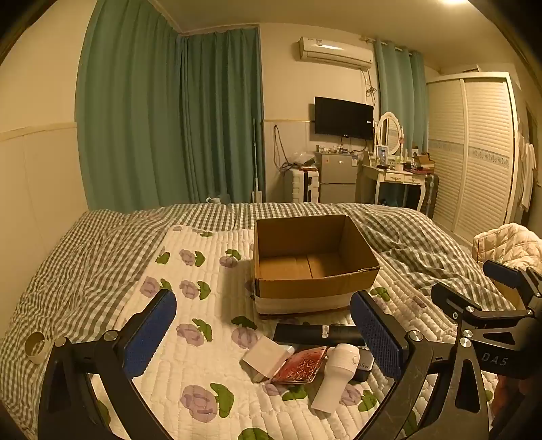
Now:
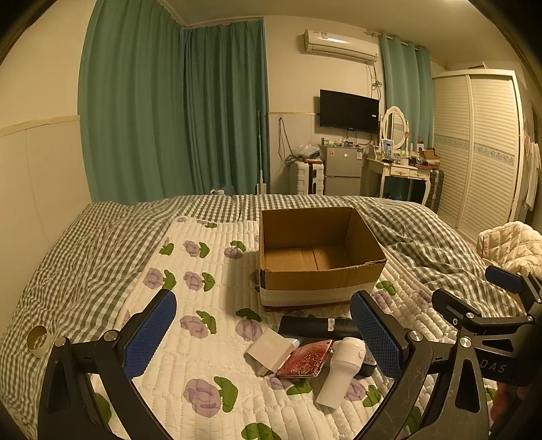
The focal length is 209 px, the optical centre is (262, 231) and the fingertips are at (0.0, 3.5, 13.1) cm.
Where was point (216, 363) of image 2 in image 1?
[212, 369]
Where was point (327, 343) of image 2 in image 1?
[322, 350]
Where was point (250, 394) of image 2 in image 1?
[246, 400]
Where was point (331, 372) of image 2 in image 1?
[326, 378]
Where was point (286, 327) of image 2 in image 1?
[281, 334]
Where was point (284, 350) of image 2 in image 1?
[279, 357]
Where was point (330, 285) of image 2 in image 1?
[324, 292]
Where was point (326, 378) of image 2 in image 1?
[321, 384]
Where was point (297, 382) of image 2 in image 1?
[292, 388]
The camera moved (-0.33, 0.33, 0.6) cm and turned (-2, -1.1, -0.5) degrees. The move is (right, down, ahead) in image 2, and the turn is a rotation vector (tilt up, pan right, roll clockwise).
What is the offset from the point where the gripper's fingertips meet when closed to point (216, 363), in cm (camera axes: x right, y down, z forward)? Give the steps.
Match in image 1: (212, 369)
Lens distortion: too large to triangulate
Depth by eye ≈ 23.1 cm
Right of the camera ≈ -6.1 cm
Down from the camera ≈ 17.4 cm
From the fingertips = (right, down, depth) - fingertips = (-6.1, 17.4, 23.1) - (0.0, 3.5, 13.1) = (-6.1, 13.9, 10.0) cm
Would the fingertips close on that exact spot? no
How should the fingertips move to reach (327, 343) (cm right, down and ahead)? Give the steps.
Match in image 1: (322, 350)
Lens distortion: too large to triangulate
Depth by eye ≈ 25.7 cm
Right of the camera ≈ 9.3 cm
Down from the camera ≈ 16.1 cm
From the fingertips = (right, down, depth) - fingertips = (9.3, 16.1, 25.7) - (0.0, 3.5, 13.1) = (9.3, 12.6, 12.6) cm
Would the fingertips close on that exact spot? no
